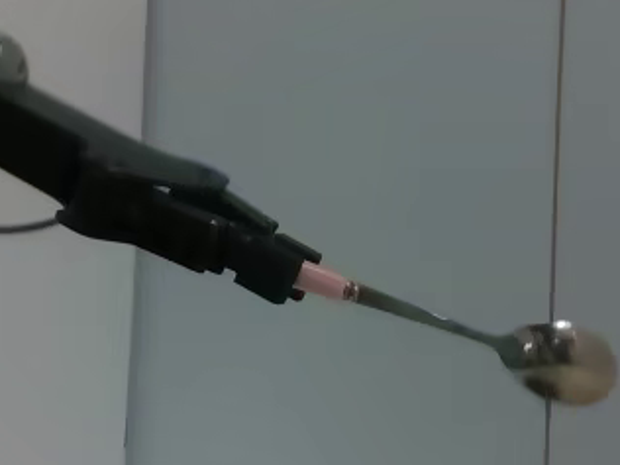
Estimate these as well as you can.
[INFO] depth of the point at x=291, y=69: 33 in.
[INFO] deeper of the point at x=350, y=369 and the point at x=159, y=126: The point at x=159, y=126.
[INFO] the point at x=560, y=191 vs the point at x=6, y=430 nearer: The point at x=560, y=191.
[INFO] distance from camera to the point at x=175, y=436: 35 in.
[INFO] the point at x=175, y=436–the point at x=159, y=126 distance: 10 in.
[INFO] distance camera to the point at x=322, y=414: 31 in.
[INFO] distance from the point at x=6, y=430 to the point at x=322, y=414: 9 in.
